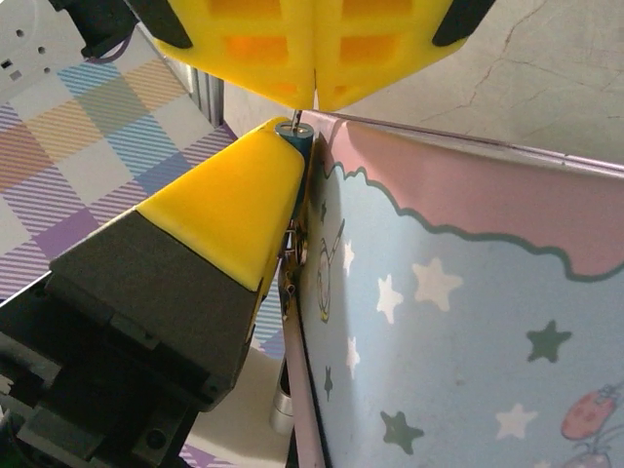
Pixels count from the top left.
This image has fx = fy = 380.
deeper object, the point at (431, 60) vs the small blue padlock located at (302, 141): the small blue padlock located at (302, 141)
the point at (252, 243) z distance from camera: 0.095 meters
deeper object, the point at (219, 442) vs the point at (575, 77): the point at (575, 77)
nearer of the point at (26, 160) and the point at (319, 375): the point at (319, 375)
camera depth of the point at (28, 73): 0.361 meters
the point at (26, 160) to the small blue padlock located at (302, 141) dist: 0.679 meters
